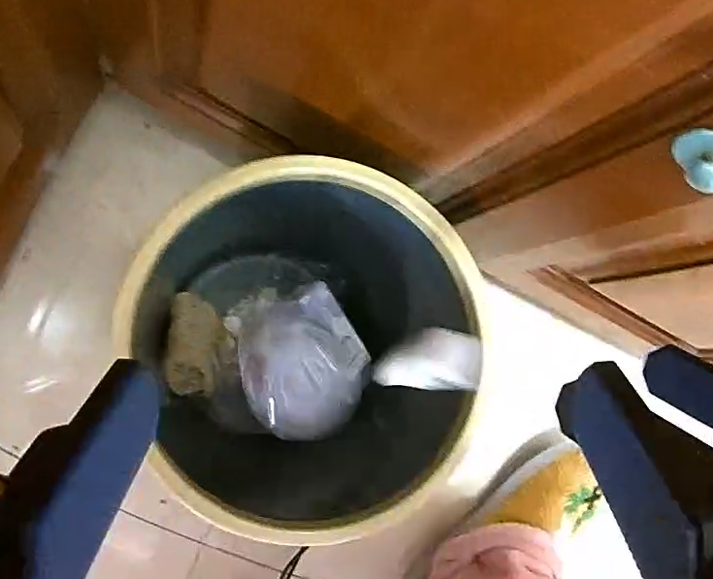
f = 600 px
Question: Is pixel (635,188) more in the foreground than pixel (378,446)?
Answer: Yes.

Question: What depth would a depth sensor at the camera report for pixel (434,176)? (in centimetres) Answer in a sentence.
Answer: The camera is 38.8cm from pixel (434,176).

Question: between pixel (398,408) and pixel (595,551) which is further from camera
Tell me briefly.
Answer: Probably pixel (595,551).

Question: distance pixel (398,408) and pixel (473,100)
(in centimetres) Answer in a sentence.
Answer: That's roughly 25.6cm.

Question: Based on this photo, what's the distance between pixel (595,551) and pixel (591,203)? (in centimetres) Tell me briefly.
Answer: About 51.7cm.

